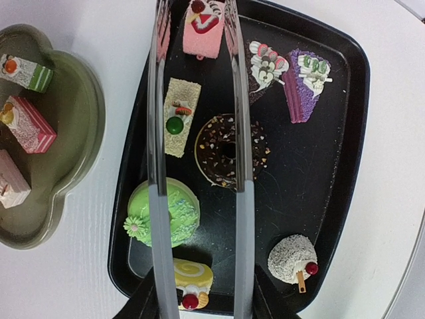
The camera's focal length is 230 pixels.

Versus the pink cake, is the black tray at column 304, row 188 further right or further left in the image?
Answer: right
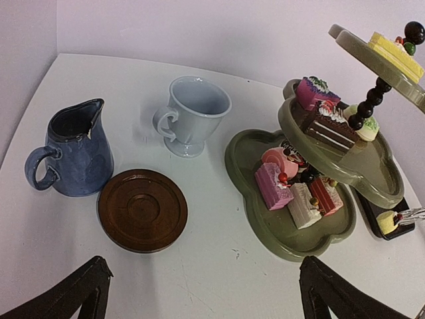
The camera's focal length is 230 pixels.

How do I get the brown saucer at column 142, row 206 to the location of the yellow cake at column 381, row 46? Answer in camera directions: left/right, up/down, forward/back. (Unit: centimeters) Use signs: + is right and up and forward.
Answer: [24.8, 16.7, -10.7]
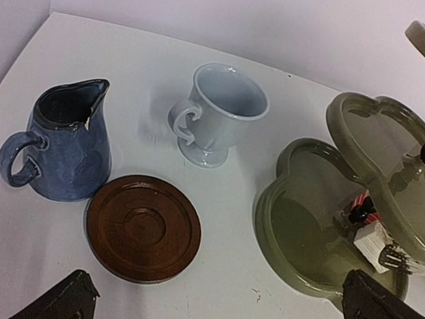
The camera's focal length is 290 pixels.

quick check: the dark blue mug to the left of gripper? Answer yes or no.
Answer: yes
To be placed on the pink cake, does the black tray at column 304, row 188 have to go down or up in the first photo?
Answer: up
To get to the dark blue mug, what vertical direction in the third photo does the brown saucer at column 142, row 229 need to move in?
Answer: up
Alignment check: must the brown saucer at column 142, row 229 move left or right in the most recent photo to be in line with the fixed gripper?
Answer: right
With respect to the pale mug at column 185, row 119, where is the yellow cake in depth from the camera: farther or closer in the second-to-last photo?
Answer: closer
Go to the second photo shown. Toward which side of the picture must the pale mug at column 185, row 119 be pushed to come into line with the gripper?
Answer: right
